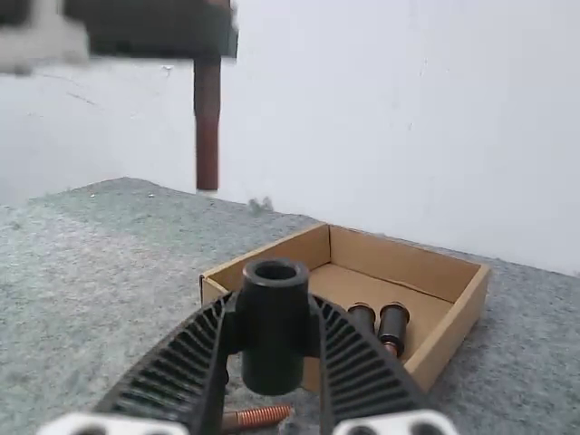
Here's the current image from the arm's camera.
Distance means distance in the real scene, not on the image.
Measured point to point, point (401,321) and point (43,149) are 788 millimeters apart.
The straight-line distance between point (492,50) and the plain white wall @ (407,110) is 89 millimeters.
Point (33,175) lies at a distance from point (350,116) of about 715 millimeters.
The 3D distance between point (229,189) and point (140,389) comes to 494 millimeters.
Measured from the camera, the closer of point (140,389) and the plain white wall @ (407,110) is point (140,389).
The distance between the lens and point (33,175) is 836 millimeters.
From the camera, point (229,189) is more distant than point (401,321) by 299 millimeters.
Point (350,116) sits 446 millimeters from the camera.
